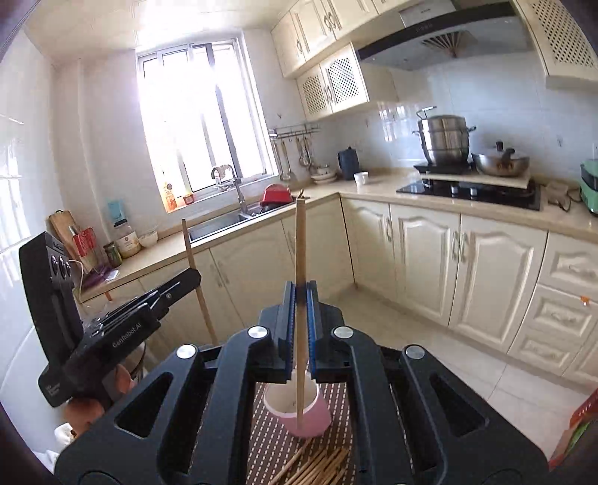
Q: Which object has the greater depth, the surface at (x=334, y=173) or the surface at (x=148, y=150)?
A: the surface at (x=334, y=173)
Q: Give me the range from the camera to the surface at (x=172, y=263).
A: 1.04 m
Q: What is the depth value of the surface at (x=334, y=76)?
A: 1.39 m
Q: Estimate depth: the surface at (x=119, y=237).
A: 1.22 m
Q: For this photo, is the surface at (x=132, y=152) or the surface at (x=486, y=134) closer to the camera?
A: the surface at (x=486, y=134)
